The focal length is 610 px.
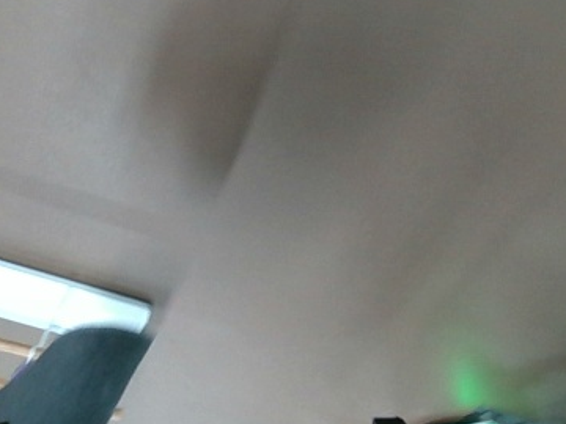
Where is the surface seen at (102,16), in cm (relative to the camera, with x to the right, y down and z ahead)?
(-15.9, -17.3, 52.4)

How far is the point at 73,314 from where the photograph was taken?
0.772m

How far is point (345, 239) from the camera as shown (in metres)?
0.681

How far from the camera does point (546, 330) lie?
76.2cm

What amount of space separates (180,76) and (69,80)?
108 millimetres

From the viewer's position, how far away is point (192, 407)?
91.6cm

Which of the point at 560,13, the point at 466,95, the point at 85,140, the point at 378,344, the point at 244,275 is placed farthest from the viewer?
the point at 378,344

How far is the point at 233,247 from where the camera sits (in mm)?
698

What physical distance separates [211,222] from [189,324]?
18.3cm

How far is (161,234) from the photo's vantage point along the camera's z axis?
0.690 m

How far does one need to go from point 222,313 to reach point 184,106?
0.301 m

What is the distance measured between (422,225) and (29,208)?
43.7 cm

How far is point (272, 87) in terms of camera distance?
1.850ft

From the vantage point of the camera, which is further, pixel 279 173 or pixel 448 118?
pixel 279 173

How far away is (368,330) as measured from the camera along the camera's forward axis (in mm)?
778

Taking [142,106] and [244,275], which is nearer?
[142,106]

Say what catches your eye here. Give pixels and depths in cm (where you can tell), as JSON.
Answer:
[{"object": "towel", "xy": [68, 416]}, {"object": "rack", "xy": [49, 292], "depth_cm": 74.8}]

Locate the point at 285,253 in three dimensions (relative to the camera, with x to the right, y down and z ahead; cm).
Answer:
(0.2, 4.7, 70.0)
